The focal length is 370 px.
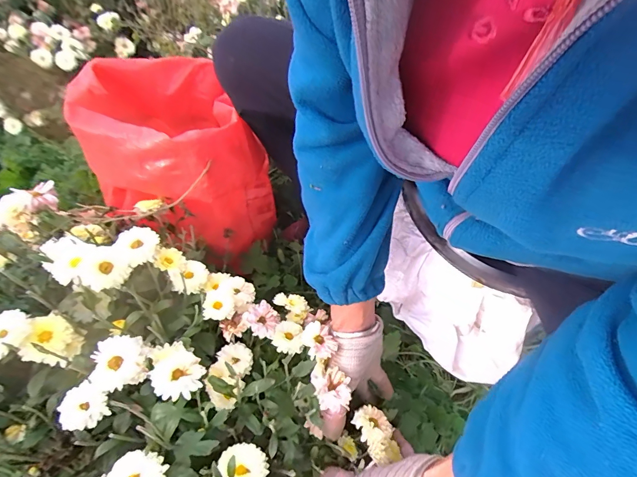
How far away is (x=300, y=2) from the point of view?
10.07 inches

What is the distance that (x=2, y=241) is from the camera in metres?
0.43

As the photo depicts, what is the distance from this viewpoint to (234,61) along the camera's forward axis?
496 millimetres

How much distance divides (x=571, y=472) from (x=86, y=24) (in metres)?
1.37

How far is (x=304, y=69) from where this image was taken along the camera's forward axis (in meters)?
0.29

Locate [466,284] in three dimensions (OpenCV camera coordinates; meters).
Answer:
(0.178, 0.055, 0.439)

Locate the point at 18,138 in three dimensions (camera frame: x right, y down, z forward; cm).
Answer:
(-81.7, -27.3, 106.3)

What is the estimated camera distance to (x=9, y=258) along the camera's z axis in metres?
0.45

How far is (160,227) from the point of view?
0.55 metres

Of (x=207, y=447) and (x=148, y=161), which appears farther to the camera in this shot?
(x=148, y=161)

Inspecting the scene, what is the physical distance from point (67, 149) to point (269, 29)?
761 millimetres

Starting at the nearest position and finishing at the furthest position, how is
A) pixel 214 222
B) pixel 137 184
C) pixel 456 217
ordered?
pixel 456 217 < pixel 137 184 < pixel 214 222

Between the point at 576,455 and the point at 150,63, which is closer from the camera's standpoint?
the point at 576,455

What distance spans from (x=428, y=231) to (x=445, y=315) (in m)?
0.11

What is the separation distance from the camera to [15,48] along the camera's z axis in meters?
1.09

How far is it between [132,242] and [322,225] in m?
0.19

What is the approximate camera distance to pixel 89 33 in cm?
106.5

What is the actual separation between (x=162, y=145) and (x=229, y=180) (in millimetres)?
100

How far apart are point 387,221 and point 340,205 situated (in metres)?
0.05

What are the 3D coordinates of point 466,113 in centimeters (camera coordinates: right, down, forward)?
(7.7, -6.5, 19.0)

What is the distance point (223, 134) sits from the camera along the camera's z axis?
0.51 meters

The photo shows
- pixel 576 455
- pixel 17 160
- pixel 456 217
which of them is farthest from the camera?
pixel 17 160
